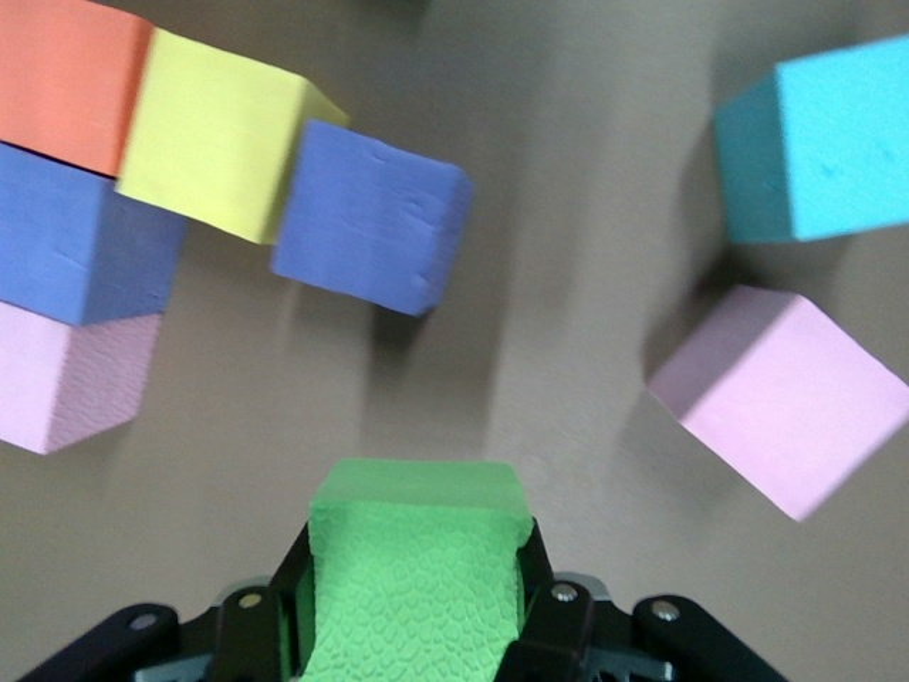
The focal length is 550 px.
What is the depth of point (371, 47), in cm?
25.1
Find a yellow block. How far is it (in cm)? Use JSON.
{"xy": [219, 120], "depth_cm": 20.2}
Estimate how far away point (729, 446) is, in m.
0.206
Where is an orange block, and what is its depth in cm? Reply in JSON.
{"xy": [71, 53], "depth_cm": 20.3}
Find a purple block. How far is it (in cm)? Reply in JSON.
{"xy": [769, 382], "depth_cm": 20.0}
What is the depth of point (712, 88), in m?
0.241
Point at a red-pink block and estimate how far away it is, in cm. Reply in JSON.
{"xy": [71, 380], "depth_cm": 23.3}
